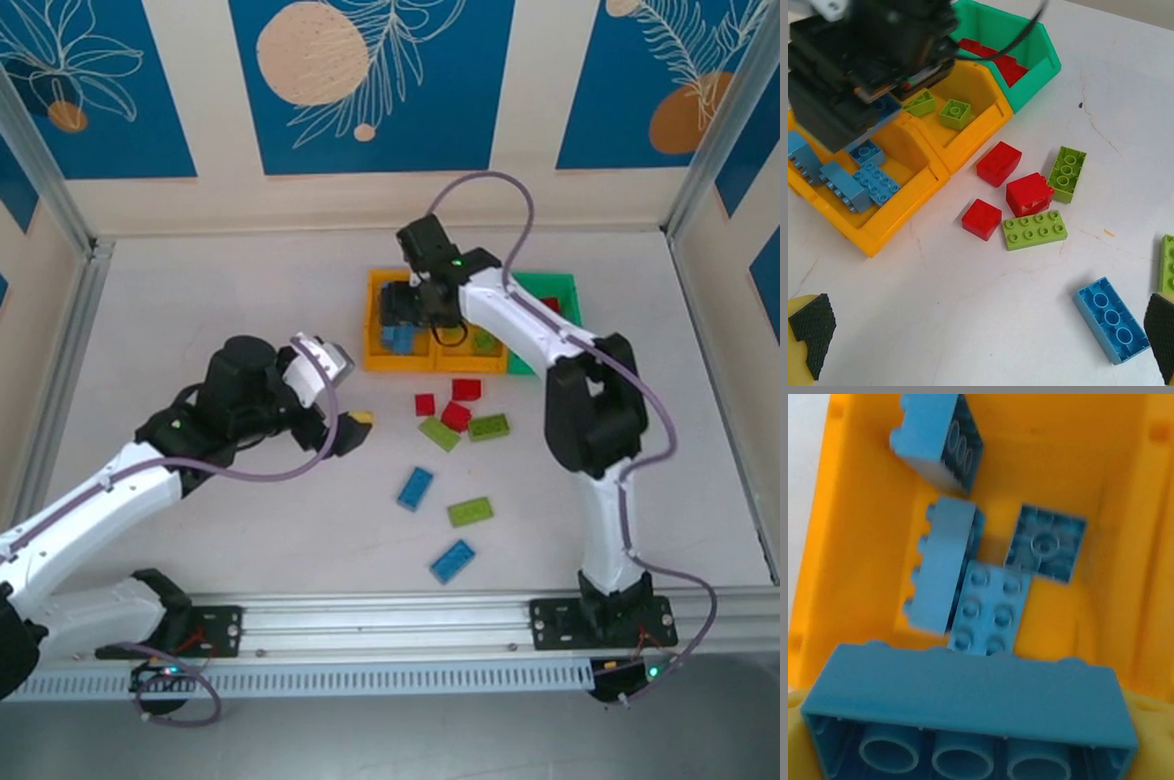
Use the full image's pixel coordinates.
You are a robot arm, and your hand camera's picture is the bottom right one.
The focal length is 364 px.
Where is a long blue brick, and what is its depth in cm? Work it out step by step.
Pixel: (973, 701)
Opposite edges: (803, 719), (1130, 719)
Size in pixels = 1130 − 803 = 327 px
Actual size ≈ 6.2 cm
Distance from the camera = focal length × actual size / size in pixels = 364 × 6.2 / 327 = 6.9 cm
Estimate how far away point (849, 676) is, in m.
0.07
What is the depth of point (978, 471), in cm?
19.8
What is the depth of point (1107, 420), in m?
0.15
